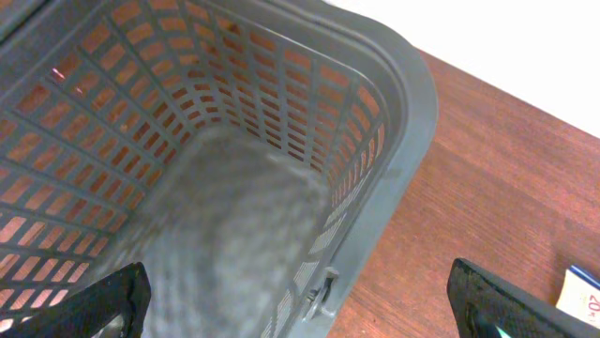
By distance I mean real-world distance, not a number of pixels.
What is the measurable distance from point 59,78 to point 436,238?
0.467 metres

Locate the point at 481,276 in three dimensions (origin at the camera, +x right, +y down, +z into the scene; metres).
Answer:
(0.048, 0.028, 0.080)

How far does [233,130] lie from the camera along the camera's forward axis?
0.449m

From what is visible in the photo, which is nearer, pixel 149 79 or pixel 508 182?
pixel 149 79

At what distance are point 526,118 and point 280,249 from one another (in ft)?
1.456

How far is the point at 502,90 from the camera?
50.9 cm

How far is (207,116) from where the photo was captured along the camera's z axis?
42.9 cm

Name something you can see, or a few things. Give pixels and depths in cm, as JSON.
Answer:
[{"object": "grey basket", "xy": [412, 112], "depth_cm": 18.2}]

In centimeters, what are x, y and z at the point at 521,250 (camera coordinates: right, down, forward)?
(30.8, 11.2, 42.1)

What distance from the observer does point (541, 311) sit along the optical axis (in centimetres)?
6.4

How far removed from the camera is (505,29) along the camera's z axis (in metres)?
0.432

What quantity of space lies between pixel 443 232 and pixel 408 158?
31.3 cm

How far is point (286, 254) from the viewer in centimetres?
39.9

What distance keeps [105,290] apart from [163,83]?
1.031 feet

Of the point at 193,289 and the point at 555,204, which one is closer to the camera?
the point at 193,289

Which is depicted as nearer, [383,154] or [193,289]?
[383,154]

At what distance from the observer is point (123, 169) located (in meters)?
0.360

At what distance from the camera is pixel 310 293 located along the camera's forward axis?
0.152m
